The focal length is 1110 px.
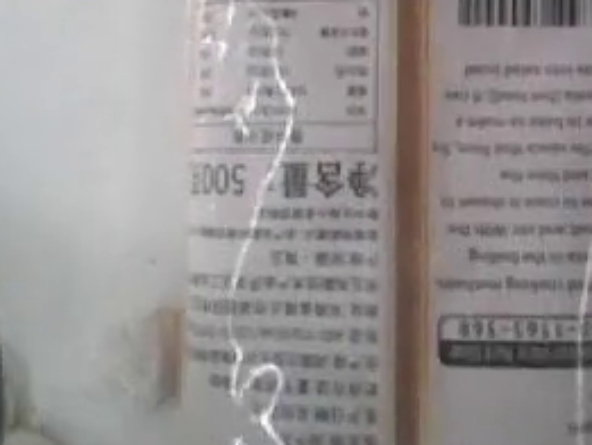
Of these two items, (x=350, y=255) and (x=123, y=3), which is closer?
(x=350, y=255)

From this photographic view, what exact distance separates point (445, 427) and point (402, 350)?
1.4cm

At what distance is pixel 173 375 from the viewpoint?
0.23 metres

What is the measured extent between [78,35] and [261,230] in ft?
0.21

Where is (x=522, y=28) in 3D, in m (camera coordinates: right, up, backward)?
(0.039, 0.033, -0.190)

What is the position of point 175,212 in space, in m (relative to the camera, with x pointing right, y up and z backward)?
(-0.024, 0.002, -0.233)

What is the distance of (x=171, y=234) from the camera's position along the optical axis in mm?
233

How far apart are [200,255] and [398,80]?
0.160ft

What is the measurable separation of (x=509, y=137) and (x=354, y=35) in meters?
0.03

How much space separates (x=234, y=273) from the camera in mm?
206

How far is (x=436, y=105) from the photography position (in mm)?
192

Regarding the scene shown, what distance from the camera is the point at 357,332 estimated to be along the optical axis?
19.6 centimetres

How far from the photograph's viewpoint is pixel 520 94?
19.0cm

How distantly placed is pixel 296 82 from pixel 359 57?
1.2 cm

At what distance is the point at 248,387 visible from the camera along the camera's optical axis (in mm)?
206

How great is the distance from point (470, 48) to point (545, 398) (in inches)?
2.37

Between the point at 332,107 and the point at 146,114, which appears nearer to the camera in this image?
the point at 332,107

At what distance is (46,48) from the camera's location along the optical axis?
0.781 feet

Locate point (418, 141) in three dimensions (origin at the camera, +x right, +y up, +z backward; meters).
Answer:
(0.021, 0.014, -0.193)

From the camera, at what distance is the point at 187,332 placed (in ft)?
0.70

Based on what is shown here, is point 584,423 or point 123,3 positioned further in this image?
point 123,3
